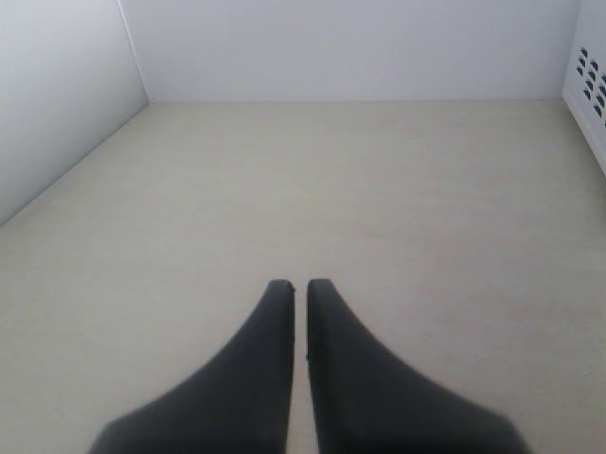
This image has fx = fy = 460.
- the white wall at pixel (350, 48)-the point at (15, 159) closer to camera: The point at (15, 159).
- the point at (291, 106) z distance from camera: 72.0 cm.
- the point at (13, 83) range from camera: 54.7 cm.
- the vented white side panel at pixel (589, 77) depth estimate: 46.7 cm.
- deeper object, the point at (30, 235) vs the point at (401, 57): The point at (401, 57).
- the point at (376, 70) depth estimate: 66.3 cm.
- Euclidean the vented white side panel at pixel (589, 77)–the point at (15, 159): 63.3 cm.
